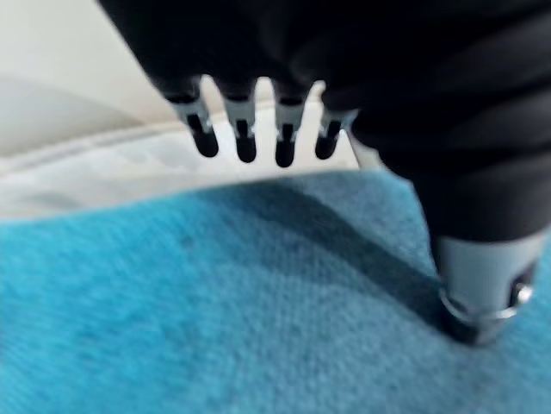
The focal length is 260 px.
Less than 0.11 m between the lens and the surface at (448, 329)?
yes

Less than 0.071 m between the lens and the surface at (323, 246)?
no

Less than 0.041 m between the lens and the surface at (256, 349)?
no

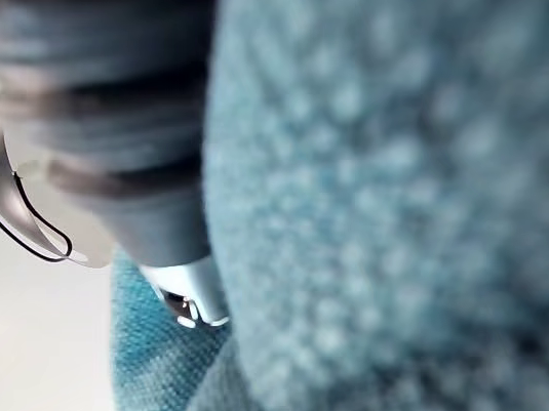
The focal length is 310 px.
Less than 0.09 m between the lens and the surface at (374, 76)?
yes

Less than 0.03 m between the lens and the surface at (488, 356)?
no

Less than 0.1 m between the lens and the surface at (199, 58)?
yes

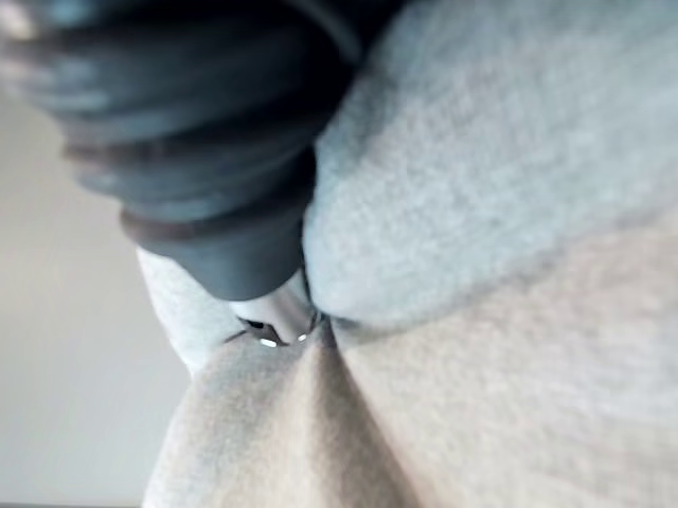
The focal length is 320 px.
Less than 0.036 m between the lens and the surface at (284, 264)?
no

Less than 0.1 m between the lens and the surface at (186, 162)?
yes

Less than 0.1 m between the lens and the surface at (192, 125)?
yes

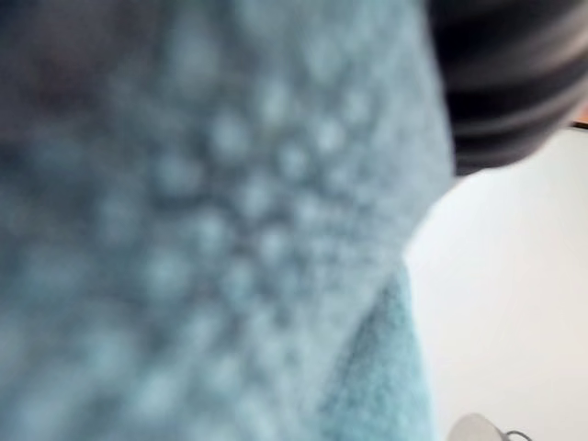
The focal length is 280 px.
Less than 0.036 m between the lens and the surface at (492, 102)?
no

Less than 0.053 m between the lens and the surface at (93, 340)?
yes

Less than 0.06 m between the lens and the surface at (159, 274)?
yes

